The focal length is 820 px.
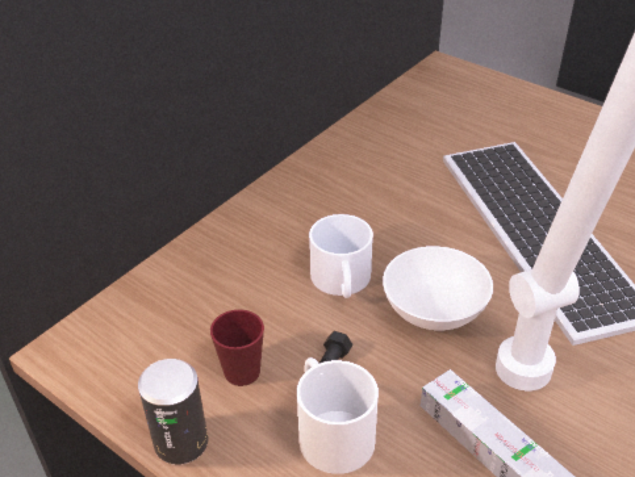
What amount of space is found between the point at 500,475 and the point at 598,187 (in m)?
0.346

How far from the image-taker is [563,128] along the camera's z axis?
57.75 inches

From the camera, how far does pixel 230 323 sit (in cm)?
103.0

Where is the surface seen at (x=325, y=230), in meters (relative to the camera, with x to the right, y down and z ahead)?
(0.011, -0.011, 1.181)

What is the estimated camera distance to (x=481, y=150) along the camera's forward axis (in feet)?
4.562

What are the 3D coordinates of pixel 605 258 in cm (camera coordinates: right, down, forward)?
(41.0, 2.9, 118.4)

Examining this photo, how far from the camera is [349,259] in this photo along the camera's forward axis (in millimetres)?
1114

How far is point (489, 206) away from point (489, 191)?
0.131 ft

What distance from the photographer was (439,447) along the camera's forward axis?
3.155ft

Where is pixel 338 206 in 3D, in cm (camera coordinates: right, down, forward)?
(3.3, -4.9, 130.9)

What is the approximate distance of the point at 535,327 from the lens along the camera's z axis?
38.09 inches

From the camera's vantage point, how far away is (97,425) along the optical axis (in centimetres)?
98.9

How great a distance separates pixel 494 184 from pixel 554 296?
0.424 meters

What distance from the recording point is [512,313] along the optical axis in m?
1.127

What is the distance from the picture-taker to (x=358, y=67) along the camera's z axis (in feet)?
4.854

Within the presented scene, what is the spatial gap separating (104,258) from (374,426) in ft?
1.543
